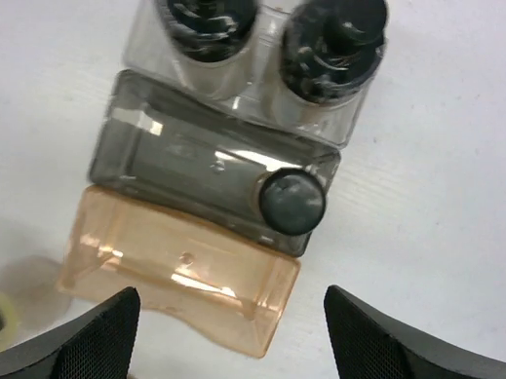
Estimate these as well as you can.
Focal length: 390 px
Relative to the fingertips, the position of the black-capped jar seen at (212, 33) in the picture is higher.
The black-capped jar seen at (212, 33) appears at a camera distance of 20.2cm.
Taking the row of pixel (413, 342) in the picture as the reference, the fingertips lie above it.
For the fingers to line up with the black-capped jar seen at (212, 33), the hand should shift 1.1cm to the left.
